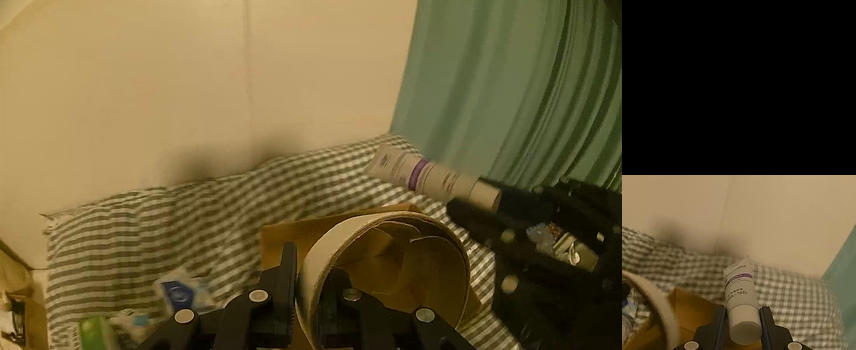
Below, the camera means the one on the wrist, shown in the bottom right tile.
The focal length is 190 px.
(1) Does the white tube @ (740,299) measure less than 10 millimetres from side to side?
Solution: no
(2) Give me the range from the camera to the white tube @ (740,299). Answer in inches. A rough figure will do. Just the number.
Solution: 5
